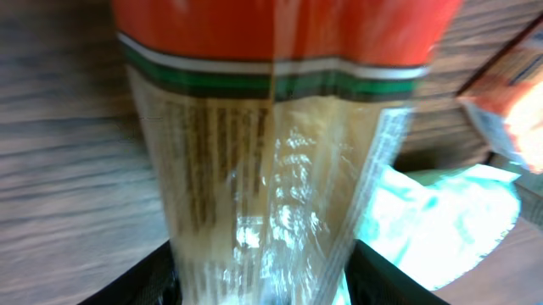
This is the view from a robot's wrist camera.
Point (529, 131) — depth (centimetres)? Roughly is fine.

11 centimetres from the camera.

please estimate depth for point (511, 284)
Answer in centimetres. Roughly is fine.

Close to 31 centimetres.

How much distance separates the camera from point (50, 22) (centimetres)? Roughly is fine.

Close to 7 centimetres.

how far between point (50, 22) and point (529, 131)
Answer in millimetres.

They're about 162 millimetres apart.

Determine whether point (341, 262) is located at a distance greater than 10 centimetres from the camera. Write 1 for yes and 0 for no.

0

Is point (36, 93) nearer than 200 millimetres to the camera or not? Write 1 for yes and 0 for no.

1

